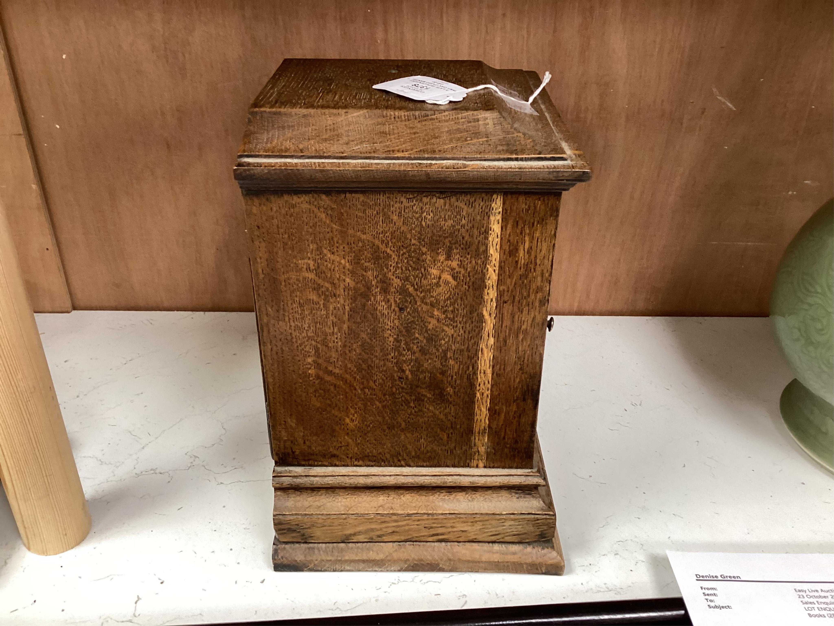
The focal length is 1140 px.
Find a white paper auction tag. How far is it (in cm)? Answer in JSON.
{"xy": [424, 88], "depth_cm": 62.9}
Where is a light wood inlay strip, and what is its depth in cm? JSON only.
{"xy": [488, 339], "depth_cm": 61.9}
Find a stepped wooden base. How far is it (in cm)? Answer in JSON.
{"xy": [419, 556], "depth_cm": 66.4}
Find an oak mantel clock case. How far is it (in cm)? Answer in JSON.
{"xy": [405, 314], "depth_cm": 61.1}
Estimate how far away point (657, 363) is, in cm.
84.9
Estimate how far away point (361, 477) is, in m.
0.660
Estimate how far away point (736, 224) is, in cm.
87.5
